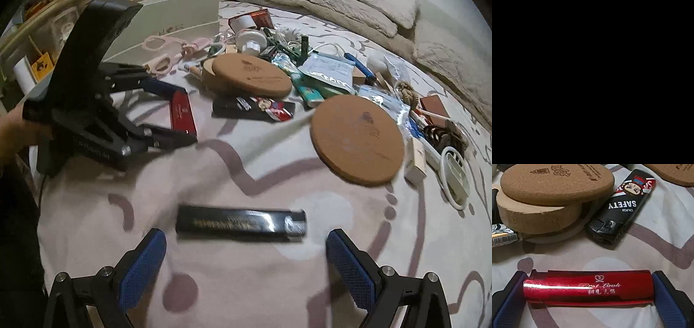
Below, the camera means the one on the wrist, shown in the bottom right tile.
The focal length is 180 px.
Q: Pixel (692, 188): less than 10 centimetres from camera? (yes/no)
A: no
